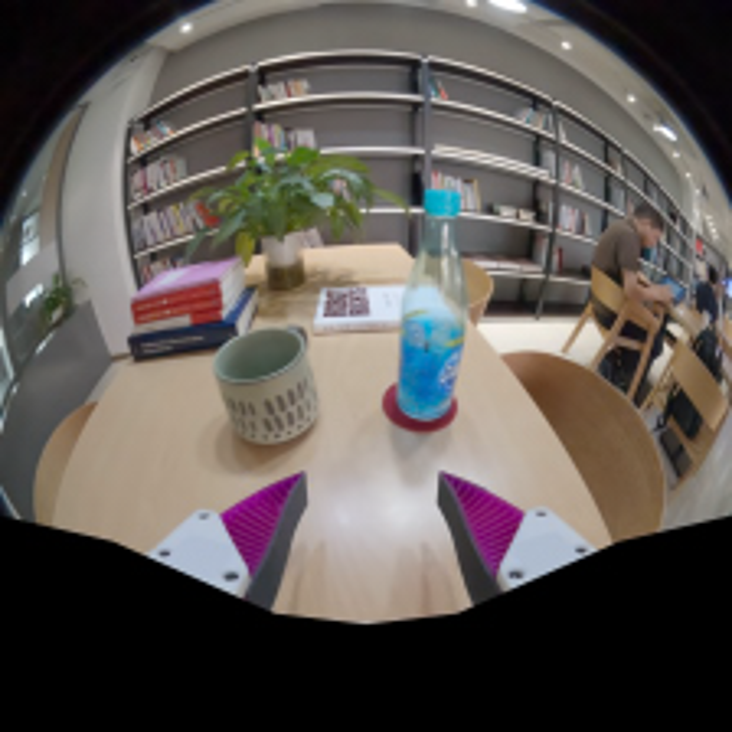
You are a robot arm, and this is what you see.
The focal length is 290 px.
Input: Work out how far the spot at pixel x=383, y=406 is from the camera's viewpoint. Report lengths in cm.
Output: Approximately 32.5 cm
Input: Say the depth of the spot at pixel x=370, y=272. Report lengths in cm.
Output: Approximately 72.1 cm
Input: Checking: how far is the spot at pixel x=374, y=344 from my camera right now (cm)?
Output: Approximately 43.6 cm
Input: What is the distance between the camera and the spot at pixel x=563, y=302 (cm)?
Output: Approximately 244.9 cm
